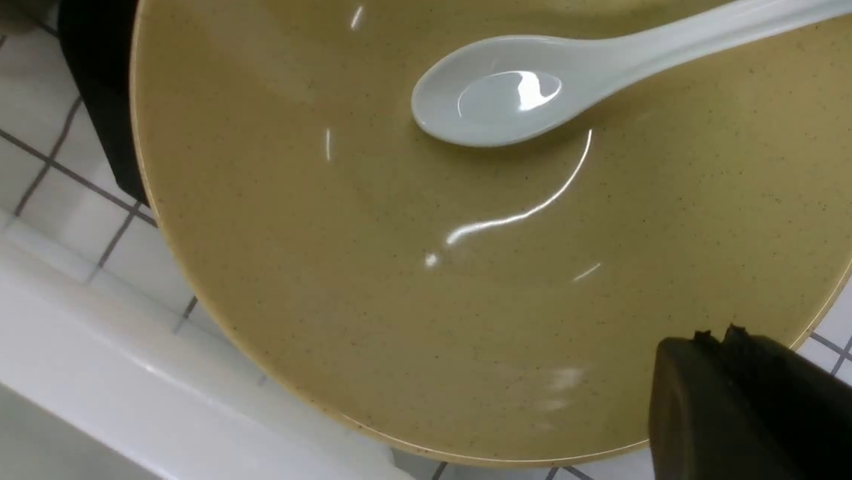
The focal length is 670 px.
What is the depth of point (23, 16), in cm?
25.7
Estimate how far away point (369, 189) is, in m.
0.26
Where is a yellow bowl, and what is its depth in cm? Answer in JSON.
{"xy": [452, 286], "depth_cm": 25.5}
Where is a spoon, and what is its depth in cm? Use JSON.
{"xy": [512, 84], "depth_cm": 25.5}
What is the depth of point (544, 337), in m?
0.24
